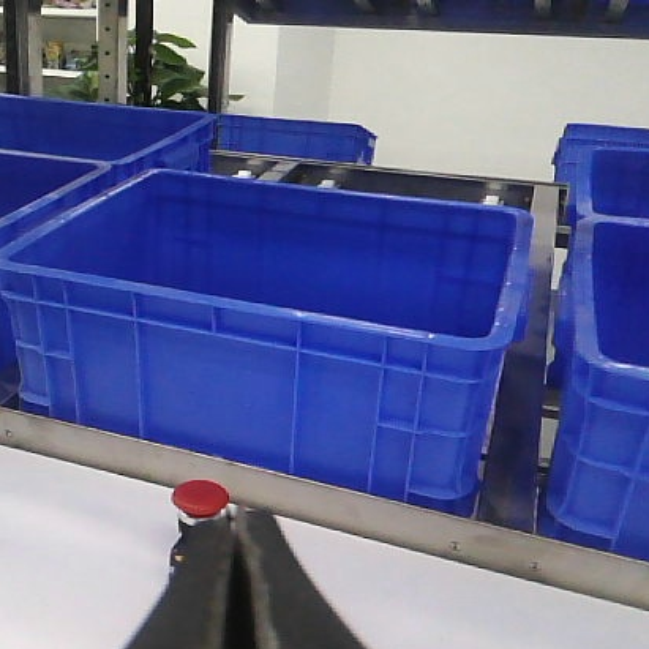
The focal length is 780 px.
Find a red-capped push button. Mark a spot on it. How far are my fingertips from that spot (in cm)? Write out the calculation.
Where the fingertips would meet: at (241, 574), depth ≈ 11.7 cm
Red-capped push button: at (202, 498), depth ≈ 52.1 cm
Forward = object depth − fingertip depth = 52.1 − 11.7 = 40.4 cm
Right of the fingertips ≈ -1.5 cm
Down from the fingertips ≈ 6.0 cm
Total distance = √(forward² + right² + down²) = √(40.4² + (-1.5)² + 6.0²) = 40.9 cm
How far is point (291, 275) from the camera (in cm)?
89.4
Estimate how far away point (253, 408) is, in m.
0.629
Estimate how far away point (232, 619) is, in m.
0.089
